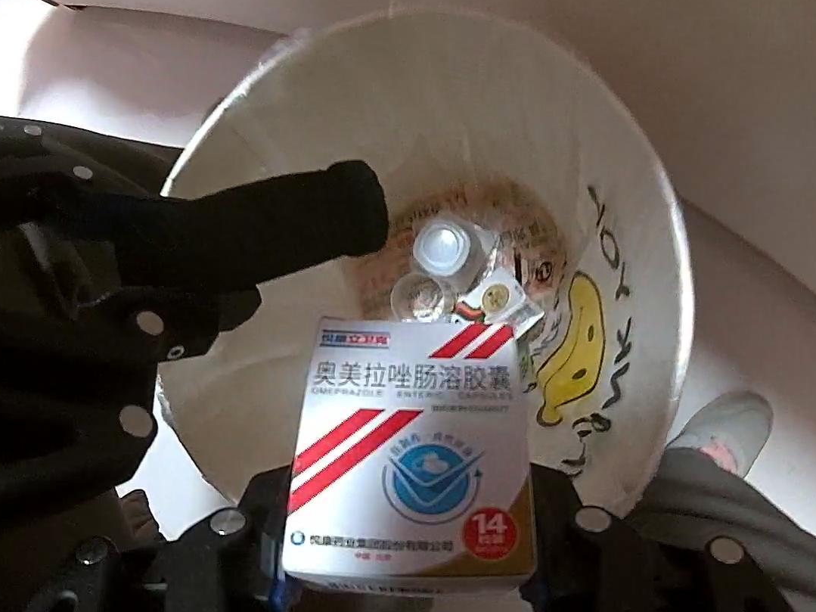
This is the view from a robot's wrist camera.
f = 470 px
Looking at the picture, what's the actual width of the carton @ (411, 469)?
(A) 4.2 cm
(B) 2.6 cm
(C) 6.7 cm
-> (A) 4.2 cm
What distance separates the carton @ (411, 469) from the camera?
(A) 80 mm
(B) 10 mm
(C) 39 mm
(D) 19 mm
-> (A) 80 mm
